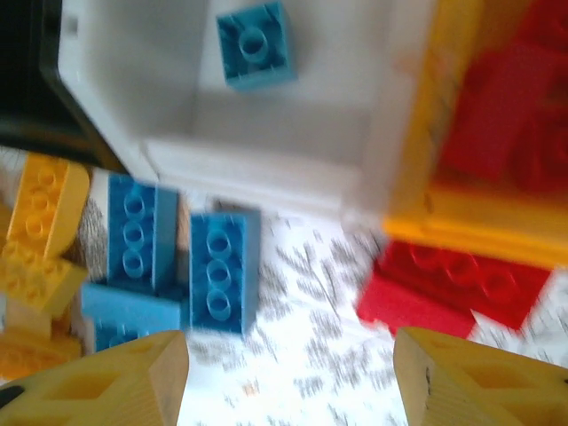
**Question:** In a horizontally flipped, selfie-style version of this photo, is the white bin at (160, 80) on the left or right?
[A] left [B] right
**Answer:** B

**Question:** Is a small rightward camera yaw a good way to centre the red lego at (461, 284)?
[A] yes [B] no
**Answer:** A

